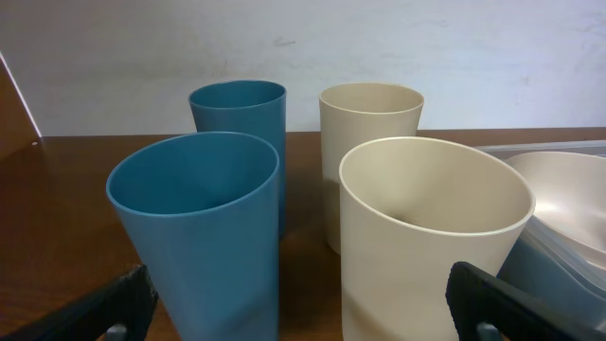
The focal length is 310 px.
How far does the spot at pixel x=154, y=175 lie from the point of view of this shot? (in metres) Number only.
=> 0.185
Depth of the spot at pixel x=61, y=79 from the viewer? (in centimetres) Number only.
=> 58.3
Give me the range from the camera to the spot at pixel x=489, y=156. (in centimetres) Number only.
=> 16.3
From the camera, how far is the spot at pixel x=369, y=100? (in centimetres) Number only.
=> 30.7
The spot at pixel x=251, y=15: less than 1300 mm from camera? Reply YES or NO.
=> YES
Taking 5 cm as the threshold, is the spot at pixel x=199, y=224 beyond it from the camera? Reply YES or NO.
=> YES
